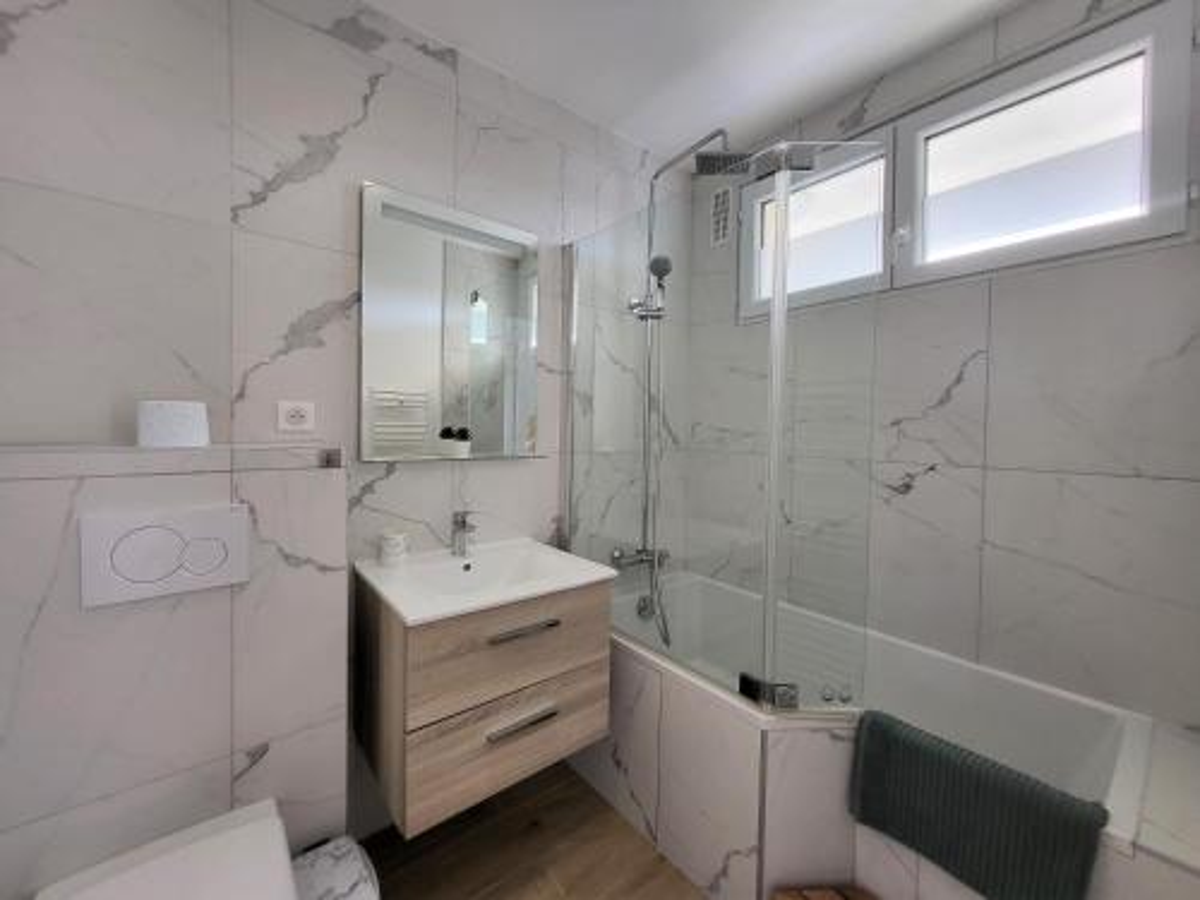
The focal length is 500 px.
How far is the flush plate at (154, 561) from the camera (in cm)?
93.5
